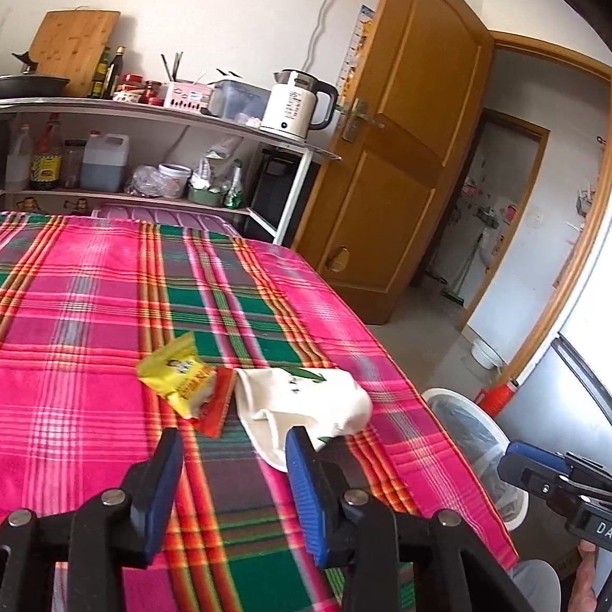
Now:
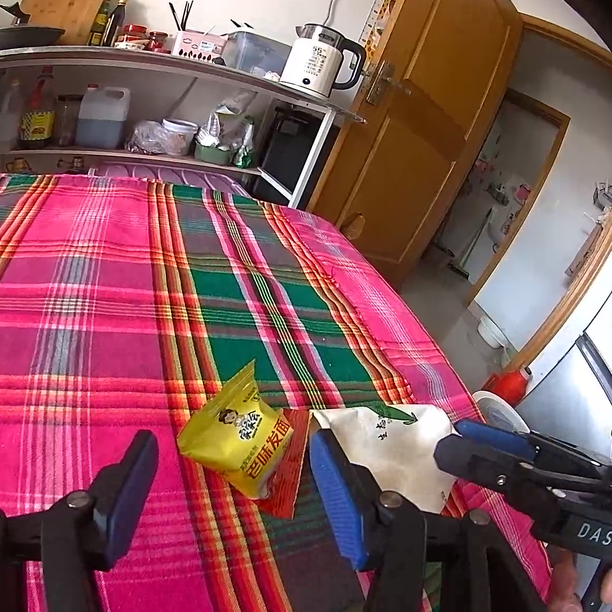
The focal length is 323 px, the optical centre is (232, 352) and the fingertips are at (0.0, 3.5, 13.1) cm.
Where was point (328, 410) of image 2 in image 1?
[250, 369]
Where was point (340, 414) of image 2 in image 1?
[257, 371]
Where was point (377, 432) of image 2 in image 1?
[290, 387]
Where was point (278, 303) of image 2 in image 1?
[231, 309]
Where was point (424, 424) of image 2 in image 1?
[333, 384]
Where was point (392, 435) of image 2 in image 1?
[304, 391]
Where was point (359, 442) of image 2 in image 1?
[276, 393]
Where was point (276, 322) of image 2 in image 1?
[227, 322]
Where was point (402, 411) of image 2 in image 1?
[312, 372]
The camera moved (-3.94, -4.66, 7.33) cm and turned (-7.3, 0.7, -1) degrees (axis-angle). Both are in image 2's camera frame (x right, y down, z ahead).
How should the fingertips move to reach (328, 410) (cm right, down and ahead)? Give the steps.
Match in image 1: (250, 369)
Lens distortion: small
With the camera's turn undone = (250, 369) rotated by (7.3, -0.7, 1) degrees = (246, 328)
Shift in x = 246 - 328 = -82 px
Pixels from centre = 246 - 232 = 14 px
Depth = (focal length * move right - pixels from centre * move ahead) / shift = (323 * (-3.94) - 14 * 7.33) / (-82) = (-1272.62 - 102.62) / (-82) = -1375.24 / (-82) = 16.8 cm
Right of the camera: about 5.2 cm
Down from the camera: about 3.2 cm
Offset = (right, down, depth) - fingertips = (5.2, 3.2, 16.8) - (0.0, 3.5, 13.1) = (5.2, -0.3, 3.7) cm
Between the fingers? no
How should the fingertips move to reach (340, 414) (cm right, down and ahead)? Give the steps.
Match in image 1: (257, 371)
Lens distortion: small
With the camera's turn undone = (257, 371) rotated by (7.3, -0.7, 1) degrees = (253, 330)
Shift in x = 253 - 340 = -87 px
Pixels from centre = 253 - 232 = 21 px
Depth = (focal length * move right - pixels from centre * move ahead) / shift = (323 * (-3.94) - 21 * 7.33) / (-87) = (-1272.62 - 153.93) / (-87) = -1426.55 / (-87) = 16.4 cm
Right of the camera: about 5.7 cm
Down from the camera: about 3.3 cm
Offset = (right, down, depth) - fingertips = (5.7, 3.3, 16.4) - (0.0, 3.5, 13.1) = (5.7, -0.2, 3.3) cm
Between the fingers? no
